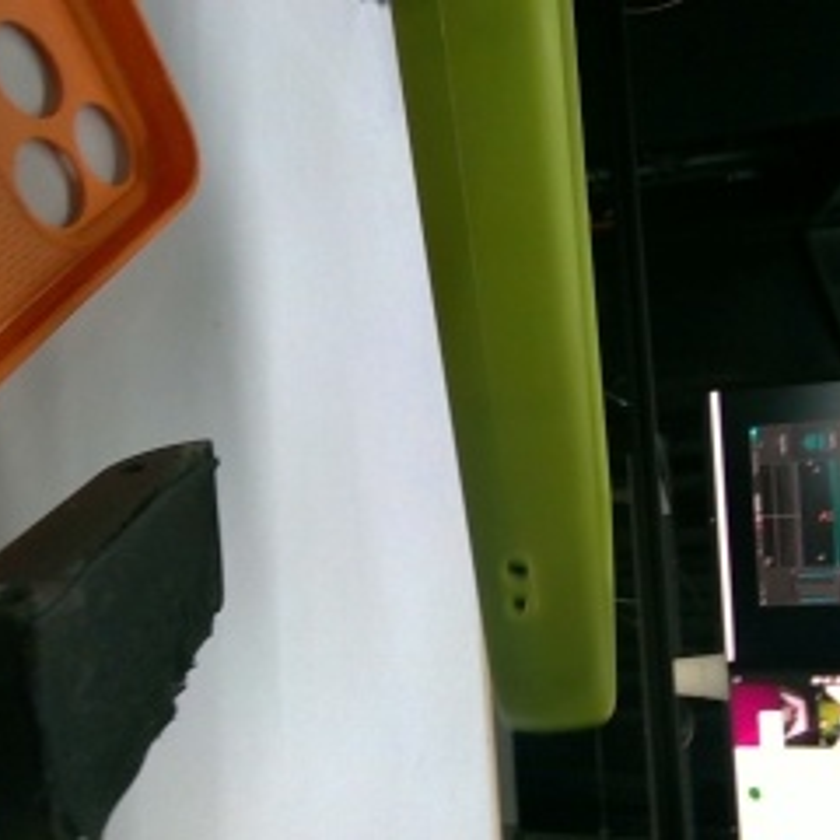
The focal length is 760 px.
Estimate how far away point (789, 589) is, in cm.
146.8
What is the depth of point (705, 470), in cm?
150.2
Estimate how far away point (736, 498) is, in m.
1.477
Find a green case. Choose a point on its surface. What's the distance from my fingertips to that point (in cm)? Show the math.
Where the fingertips would meet: pixel (532, 464), depth ≈ 11.2 cm
Green case: pixel (484, 47), depth ≈ 6.5 cm
Ahead = object depth - fingertip depth = 6.5 - 11.2 = -4.7 cm
Right of the fingertips ≈ -0.8 cm
Down from the fingertips ≈ -3.8 cm
Distance = sqrt(ahead^2 + right^2 + down^2) = sqrt((-4.7)^2 + (-0.8)^2 + (-3.8)^2) = 6.1 cm
